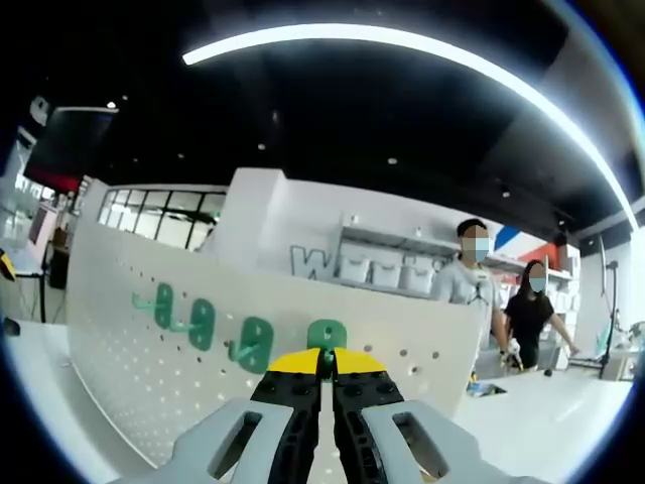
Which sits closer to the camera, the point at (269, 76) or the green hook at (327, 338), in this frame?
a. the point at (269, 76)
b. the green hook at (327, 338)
b
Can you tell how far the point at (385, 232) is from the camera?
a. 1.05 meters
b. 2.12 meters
b
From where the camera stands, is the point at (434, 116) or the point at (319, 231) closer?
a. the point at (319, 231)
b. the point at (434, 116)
b
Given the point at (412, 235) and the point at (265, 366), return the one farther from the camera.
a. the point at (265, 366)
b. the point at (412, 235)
b
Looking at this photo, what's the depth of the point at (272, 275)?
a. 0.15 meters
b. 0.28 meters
a
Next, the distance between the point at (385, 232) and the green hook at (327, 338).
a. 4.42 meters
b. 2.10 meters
b
